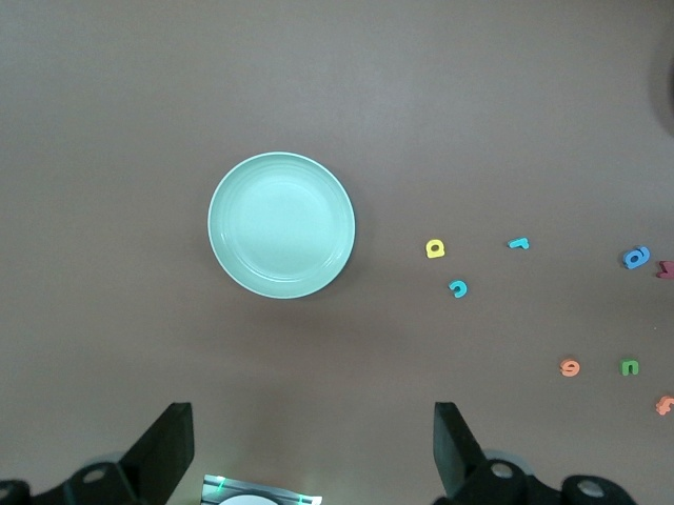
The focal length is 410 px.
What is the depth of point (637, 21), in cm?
50.4
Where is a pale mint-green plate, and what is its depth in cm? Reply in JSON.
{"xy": [281, 221], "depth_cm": 56.5}
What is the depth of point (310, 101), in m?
0.535
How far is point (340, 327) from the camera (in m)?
0.605
